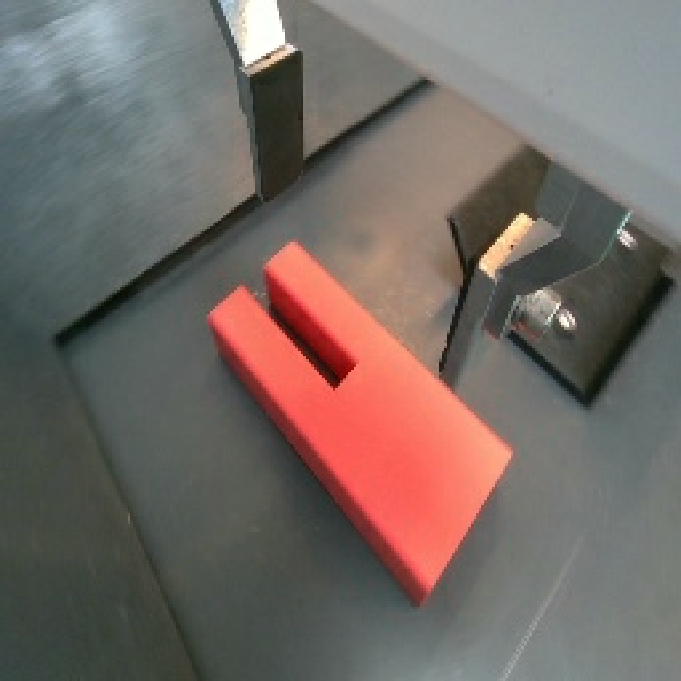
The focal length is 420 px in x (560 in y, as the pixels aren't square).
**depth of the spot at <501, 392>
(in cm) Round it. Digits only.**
23

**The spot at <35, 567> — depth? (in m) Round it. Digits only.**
0.15

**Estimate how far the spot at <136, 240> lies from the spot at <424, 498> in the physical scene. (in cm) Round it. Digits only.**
21

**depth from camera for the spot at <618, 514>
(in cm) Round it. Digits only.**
20

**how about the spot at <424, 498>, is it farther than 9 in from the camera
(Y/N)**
N

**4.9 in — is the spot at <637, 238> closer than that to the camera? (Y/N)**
N

